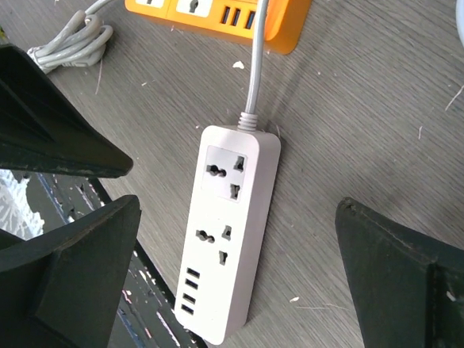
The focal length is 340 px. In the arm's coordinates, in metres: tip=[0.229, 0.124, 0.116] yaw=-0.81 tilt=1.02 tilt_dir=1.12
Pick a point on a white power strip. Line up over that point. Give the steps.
White power strip: at (237, 162)
Going straight down, the gripper lands at: (311, 193)
Offset right in the image: about -0.039 m
Offset up in the image: about 0.022 m
Image right, in the arm's axes = (cos(yaw), sin(yaw)) = (cos(-0.81), sin(-0.81)) = (0.689, -0.724)
Image up, in the arm's axes = (-sin(yaw), cos(yaw)) = (0.724, 0.689)
Move = offset right * image right + offset up * image up = -0.039 * (0.689, -0.724) + 0.022 * (0.724, 0.689) = (-0.011, 0.043) m
Target = tip + move = (0.229, 0.124) + (-0.011, 0.043) = (0.218, 0.167) m
Length of the move = sqrt((-0.011)^2 + 0.043^2) = 0.044 m
Already lined up (within 0.02 m)? 0.044 >= 0.02, so no
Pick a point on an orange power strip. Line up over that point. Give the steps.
Orange power strip: at (219, 15)
Going straight down, the gripper lands at: (311, 193)
Offset right in the image: about -0.056 m
Offset up in the image: about 0.129 m
Image right, in the arm's axes = (cos(yaw), sin(yaw)) = (cos(-0.81), sin(-0.81)) = (0.689, -0.724)
Image up, in the arm's axes = (-sin(yaw), cos(yaw)) = (0.724, 0.689)
Move = offset right * image right + offset up * image up = -0.056 * (0.689, -0.724) + 0.129 * (0.724, 0.689) = (0.055, 0.129) m
Target = tip + move = (0.229, 0.124) + (0.055, 0.129) = (0.284, 0.253) m
Length of the move = sqrt(0.055^2 + 0.129^2) = 0.140 m
Already lined up (within 0.02 m)? 0.140 >= 0.02, so no
